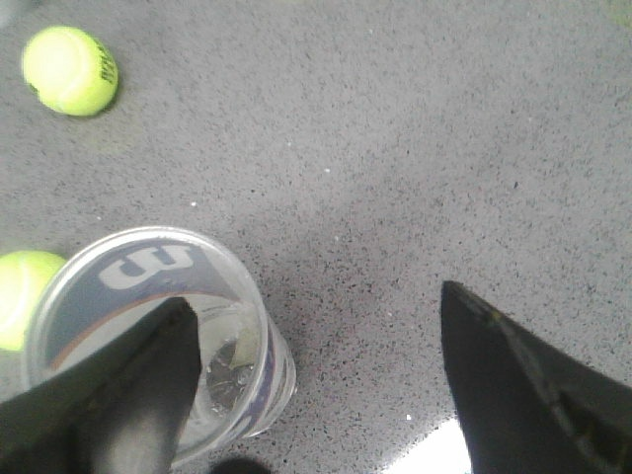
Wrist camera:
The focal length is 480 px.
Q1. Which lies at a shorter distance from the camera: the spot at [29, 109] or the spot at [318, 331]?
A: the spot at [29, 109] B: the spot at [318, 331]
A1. B

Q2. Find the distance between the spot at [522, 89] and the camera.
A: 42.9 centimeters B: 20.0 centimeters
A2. A

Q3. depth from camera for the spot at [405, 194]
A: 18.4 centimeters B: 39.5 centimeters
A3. B

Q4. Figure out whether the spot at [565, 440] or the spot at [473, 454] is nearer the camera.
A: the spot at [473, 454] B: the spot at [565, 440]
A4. B

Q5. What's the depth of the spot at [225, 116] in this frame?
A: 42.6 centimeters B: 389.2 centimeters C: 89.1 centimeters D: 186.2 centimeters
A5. A

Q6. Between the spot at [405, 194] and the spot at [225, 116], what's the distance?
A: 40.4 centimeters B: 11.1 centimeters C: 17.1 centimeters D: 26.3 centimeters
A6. C

